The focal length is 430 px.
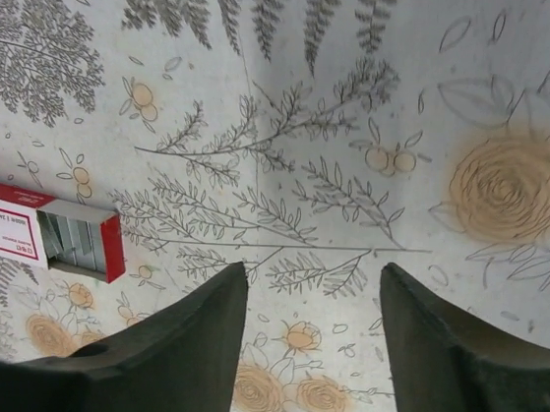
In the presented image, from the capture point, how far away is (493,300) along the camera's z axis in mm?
163

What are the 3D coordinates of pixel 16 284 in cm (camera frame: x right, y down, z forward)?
(-16.3, 5.0, 28.3)

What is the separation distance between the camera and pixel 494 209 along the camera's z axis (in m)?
0.150

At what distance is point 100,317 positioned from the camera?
0.263 metres

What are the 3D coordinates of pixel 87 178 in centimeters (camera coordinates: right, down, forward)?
(-9.4, -1.4, 22.3)

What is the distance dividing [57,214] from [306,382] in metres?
0.153

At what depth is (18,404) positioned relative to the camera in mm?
44

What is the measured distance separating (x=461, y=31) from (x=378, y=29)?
27 mm

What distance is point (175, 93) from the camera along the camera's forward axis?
0.185 m

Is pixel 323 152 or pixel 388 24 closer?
pixel 388 24

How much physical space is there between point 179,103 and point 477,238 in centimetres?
13.3

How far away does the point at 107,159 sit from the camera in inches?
8.41

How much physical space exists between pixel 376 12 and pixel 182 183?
111 mm

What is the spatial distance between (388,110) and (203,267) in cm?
11.9

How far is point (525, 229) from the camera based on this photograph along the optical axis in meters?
0.148

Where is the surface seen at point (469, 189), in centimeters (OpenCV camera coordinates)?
(7.2, -0.6, 15.1)

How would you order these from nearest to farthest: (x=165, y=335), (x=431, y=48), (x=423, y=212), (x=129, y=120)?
(x=165, y=335), (x=431, y=48), (x=423, y=212), (x=129, y=120)

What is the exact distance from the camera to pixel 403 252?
0.170 m

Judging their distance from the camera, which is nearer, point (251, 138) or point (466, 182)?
point (466, 182)

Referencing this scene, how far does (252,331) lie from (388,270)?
0.355ft

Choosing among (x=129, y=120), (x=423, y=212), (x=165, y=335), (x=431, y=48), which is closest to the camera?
(x=165, y=335)

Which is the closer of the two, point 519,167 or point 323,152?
point 519,167

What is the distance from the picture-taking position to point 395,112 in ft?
0.498
